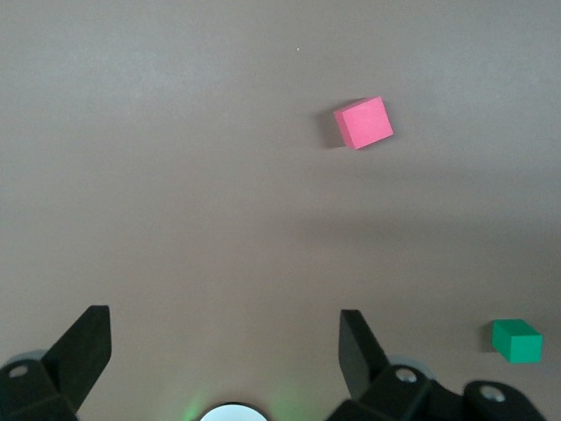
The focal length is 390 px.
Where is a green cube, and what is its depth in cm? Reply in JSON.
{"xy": [516, 340], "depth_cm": 63.9}
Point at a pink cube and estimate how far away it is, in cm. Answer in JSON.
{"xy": [364, 123], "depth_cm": 56.4}
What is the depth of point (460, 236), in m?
0.65
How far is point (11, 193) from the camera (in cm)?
65.0
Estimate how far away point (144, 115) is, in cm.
62.2
